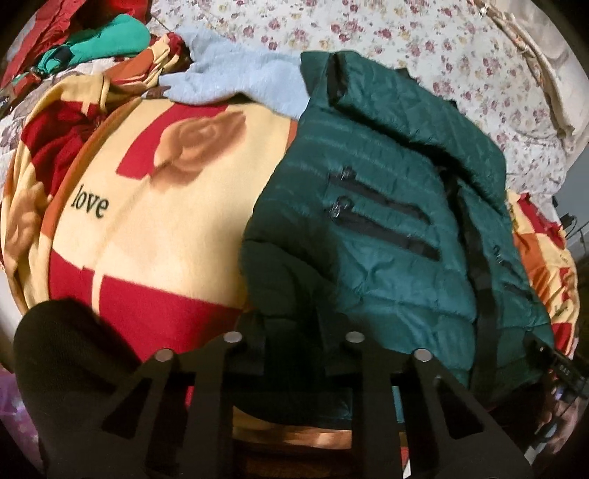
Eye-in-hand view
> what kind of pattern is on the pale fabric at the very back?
floral
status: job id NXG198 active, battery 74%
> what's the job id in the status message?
NXG198
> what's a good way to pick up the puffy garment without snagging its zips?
pinch a soft fabric fold
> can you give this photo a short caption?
green jacket on a colourful blanket
> Give me the depth of the point at (258, 66). Report lengths in centimetres. Digits only.
30.6
> The dark green quilted jacket at (383, 206) to the point at (194, 326), how far? Report lengths in centimetres. Digits only.
17.6
> In three-dimensional space, how far apart are the point at (258, 66) and the point at (118, 311)? Report lengths in centimetres. Digits only.
40.5
